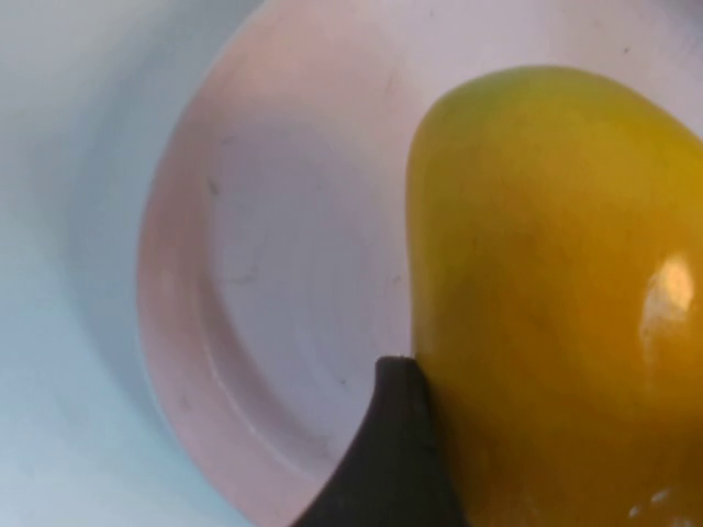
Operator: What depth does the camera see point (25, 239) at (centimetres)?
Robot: 18.5 centimetres
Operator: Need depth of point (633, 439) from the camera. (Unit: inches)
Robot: 3.7 inches
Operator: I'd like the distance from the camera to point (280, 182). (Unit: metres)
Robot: 0.173 metres
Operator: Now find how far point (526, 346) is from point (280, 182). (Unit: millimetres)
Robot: 95 millimetres
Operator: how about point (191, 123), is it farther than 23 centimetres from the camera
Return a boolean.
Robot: false
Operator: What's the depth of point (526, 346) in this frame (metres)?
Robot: 0.096 metres
